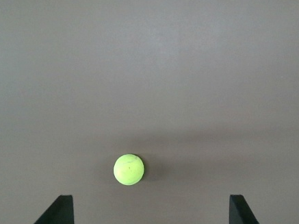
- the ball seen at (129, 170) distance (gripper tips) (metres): 0.416
